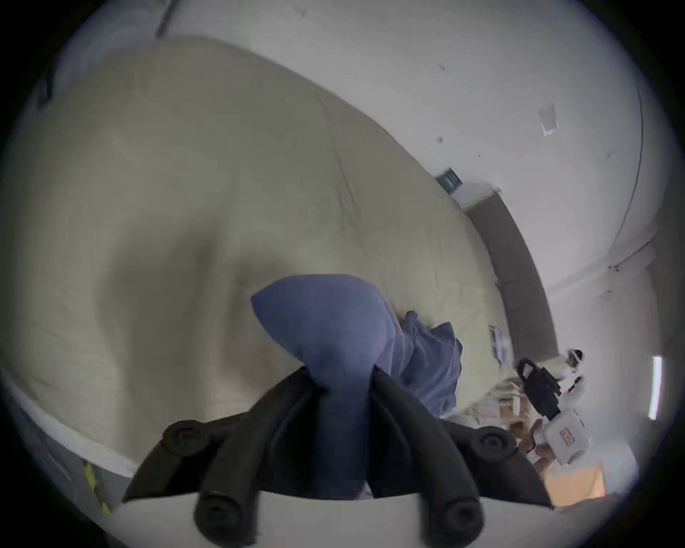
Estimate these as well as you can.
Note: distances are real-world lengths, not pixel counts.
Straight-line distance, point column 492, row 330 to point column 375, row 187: 0.794 m.
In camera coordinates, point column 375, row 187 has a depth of 0.439 m.
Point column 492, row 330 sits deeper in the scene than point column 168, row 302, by 0.585 m.
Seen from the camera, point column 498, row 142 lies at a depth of 0.810 m.
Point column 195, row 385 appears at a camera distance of 0.125 m.
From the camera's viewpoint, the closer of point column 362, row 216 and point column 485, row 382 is point column 362, row 216.
